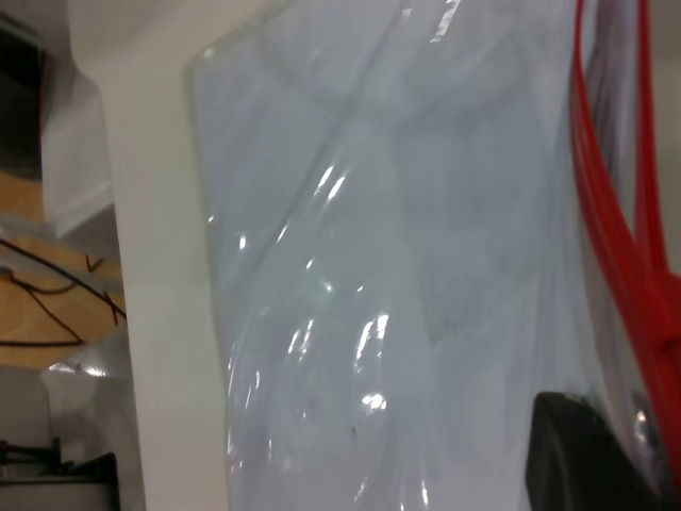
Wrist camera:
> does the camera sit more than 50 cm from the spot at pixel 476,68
No
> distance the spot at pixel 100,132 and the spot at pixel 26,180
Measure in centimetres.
23.5 cm
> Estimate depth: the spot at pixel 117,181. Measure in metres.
0.377 m
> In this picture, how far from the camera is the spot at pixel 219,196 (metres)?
0.324 m
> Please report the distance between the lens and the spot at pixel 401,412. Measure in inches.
8.3 in
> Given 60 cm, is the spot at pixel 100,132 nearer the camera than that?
No
